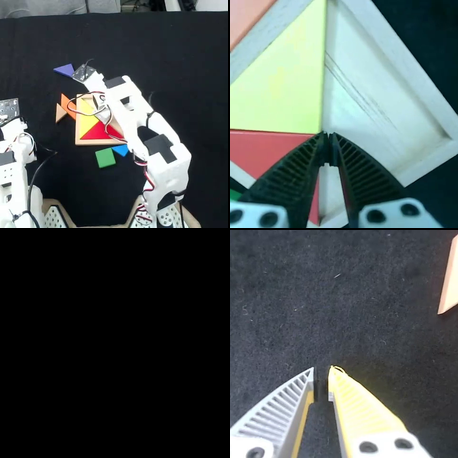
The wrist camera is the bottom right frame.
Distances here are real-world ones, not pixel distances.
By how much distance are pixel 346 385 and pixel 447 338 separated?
73 millimetres

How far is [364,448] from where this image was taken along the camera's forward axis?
7.5 centimetres

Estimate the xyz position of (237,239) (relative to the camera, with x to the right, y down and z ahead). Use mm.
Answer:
(-69, -68, 134)

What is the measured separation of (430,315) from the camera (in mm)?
140

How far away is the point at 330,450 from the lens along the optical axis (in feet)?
0.446

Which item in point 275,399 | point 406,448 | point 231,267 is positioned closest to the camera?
point 406,448

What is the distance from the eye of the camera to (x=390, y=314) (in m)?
0.139

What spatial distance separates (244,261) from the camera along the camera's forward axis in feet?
0.441

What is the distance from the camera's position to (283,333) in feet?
0.444

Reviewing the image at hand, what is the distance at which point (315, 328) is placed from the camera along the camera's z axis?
5.37 inches

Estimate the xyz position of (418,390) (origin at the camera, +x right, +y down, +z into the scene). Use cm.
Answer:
(4.6, 2.9, 13.9)

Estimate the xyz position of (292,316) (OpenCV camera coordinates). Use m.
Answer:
(-0.033, -0.018, 0.136)

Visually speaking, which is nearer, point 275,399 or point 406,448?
point 406,448

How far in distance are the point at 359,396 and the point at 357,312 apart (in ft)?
0.186

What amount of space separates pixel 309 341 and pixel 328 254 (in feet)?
0.185

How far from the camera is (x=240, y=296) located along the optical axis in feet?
0.440

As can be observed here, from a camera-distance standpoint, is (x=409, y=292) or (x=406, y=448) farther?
(x=409, y=292)

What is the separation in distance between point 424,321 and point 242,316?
115 mm

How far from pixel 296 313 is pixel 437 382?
0.322ft

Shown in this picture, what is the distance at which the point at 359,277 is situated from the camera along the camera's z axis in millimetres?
138

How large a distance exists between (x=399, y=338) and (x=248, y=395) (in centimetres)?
10.2

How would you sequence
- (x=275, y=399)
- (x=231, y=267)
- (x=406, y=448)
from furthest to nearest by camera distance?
(x=231, y=267) > (x=275, y=399) > (x=406, y=448)
